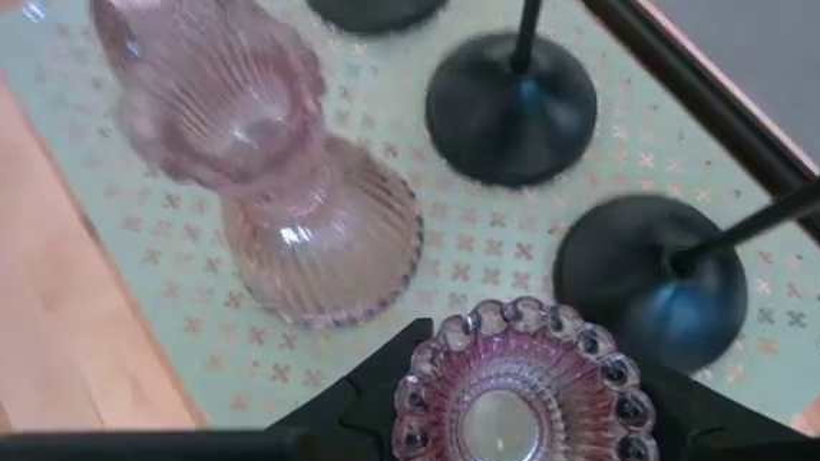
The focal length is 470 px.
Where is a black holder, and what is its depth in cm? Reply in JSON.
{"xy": [511, 92], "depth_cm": 17.3}
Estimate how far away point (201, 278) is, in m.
0.170
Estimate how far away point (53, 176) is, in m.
0.328
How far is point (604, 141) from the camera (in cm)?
18.7
